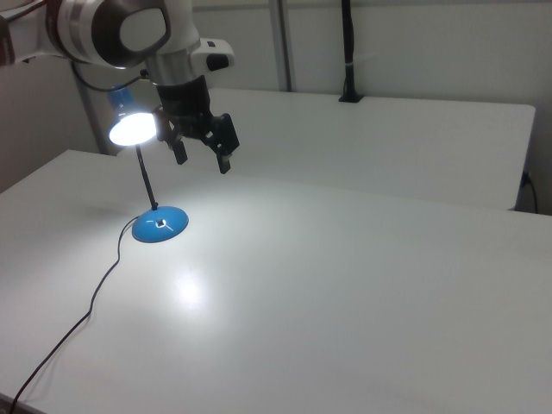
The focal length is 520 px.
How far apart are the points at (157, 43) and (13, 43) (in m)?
0.176
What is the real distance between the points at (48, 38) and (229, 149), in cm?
29.4
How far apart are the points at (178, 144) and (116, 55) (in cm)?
25.9
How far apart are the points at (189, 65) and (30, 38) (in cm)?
20.6
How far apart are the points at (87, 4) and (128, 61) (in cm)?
8.0
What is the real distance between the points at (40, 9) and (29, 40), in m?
0.043
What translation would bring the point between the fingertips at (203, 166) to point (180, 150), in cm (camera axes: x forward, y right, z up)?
0.6, -4.1, 2.7
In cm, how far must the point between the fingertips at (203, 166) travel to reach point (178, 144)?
5.6
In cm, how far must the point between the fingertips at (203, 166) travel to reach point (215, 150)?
6.6
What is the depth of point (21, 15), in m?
0.663
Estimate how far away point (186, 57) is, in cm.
74.0
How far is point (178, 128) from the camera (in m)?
0.837
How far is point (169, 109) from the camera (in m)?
0.795
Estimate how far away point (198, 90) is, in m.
0.785
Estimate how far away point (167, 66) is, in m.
0.739
